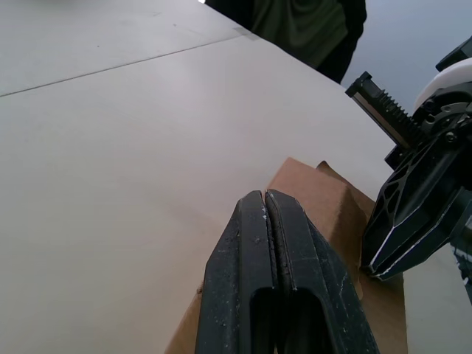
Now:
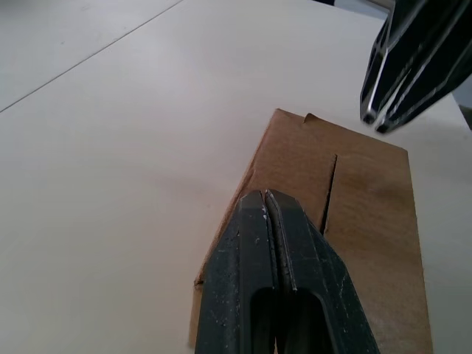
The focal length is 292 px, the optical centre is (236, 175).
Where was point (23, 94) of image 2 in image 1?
[48, 80]
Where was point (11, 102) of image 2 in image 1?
[35, 85]
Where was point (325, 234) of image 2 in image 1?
hidden
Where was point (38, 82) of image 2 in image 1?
[66, 74]
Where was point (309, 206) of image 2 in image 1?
hidden
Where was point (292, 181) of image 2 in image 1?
hidden
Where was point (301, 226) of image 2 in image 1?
on the gripper
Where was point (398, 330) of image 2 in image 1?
out of view
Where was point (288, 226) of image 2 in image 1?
on the gripper
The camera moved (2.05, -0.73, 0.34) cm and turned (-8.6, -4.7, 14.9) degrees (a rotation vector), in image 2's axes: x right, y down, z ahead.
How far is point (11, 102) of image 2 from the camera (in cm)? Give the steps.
Same point in image 1: (35, 85)
Lens distortion: too large to triangulate
Depth by eye ≈ 23.5 cm
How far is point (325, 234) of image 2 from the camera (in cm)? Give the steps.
Same point in image 1: hidden, so can't triangulate
Depth by eye ≈ 10.2 cm
